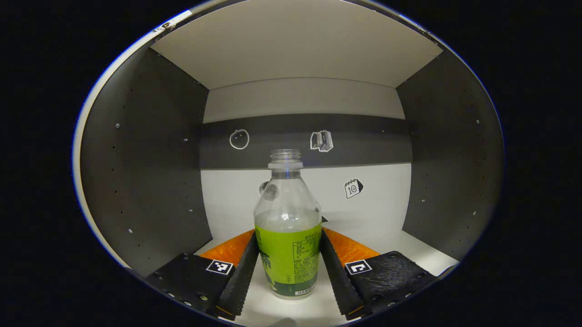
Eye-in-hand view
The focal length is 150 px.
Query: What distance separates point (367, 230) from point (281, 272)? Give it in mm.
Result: From point (367, 230) to point (281, 272) it is 239 mm.
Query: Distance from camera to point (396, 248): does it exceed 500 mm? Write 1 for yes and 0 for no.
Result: 0
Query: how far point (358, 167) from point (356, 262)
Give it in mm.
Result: The distance from point (358, 167) to point (356, 262) is 215 mm.
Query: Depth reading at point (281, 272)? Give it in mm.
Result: As far as I can tell, point (281, 272) is 101 mm from the camera.
